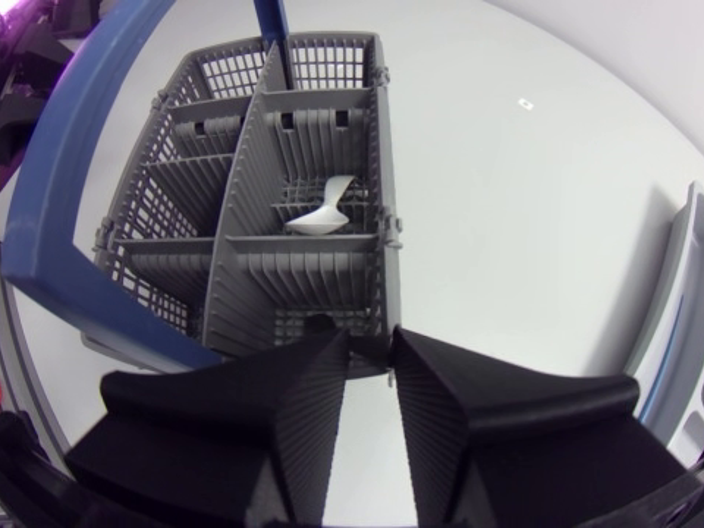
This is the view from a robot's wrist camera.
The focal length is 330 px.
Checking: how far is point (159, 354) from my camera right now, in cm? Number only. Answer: 7.7
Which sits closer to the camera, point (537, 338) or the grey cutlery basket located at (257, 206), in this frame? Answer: grey cutlery basket located at (257, 206)
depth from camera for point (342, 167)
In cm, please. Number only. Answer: 22.8
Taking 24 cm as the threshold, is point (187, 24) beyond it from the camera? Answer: Yes
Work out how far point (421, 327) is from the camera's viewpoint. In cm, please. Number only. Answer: 23.7
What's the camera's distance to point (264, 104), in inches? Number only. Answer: 7.3
